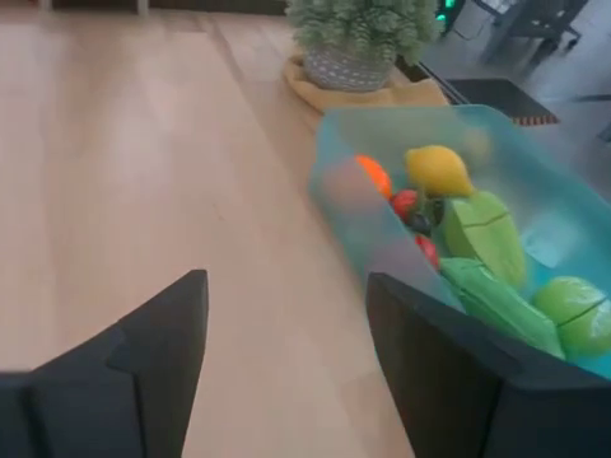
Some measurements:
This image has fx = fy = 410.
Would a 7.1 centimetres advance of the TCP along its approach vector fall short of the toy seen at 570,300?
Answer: Yes.
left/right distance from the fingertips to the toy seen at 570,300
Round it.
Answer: Right: 20 centimetres.
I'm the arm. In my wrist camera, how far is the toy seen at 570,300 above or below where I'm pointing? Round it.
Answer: Down: 8 centimetres.
